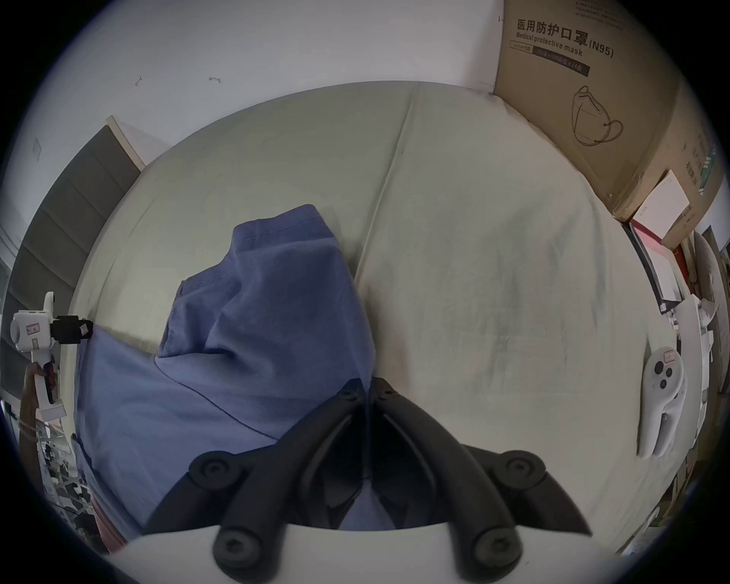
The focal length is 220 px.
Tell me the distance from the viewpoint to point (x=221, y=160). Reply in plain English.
From the lens, point (x=221, y=160) is about 28.3 centimetres away.
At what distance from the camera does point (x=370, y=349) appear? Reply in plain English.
From the viewpoint of this photo, point (x=370, y=349) is 13.0 centimetres away.
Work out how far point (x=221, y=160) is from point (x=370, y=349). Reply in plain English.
As the crow flies, point (x=221, y=160) to point (x=370, y=349) is 40.5 centimetres.
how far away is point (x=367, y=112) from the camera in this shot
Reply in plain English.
Looking through the camera, point (x=367, y=112) is about 29.8 centimetres away.
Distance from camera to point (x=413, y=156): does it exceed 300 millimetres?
No.
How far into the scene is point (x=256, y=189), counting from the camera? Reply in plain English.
Point (x=256, y=189) appears at a camera distance of 21.8 centimetres.
